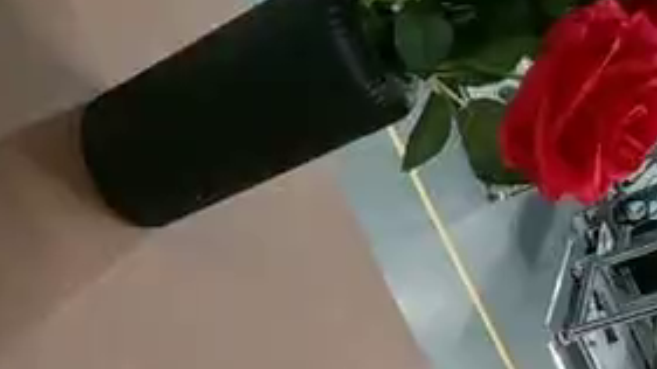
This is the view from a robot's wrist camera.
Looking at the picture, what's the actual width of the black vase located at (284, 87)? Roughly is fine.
9 centimeters
